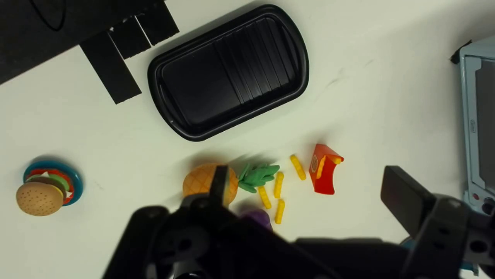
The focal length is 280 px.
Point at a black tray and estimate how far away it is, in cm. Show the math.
Pixel: (228, 73)
Opposite edges: (157, 110), (303, 39)
Apparent size = √((303 - 157)² + (110 - 39)²) = 162 px
True size ≈ 26.4 cm
Depth = focal length × true size / apparent size = 280 × 26.4 / 162 = 45.6 cm
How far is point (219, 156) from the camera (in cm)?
53.7
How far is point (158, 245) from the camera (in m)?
0.09
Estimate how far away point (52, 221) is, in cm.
56.3
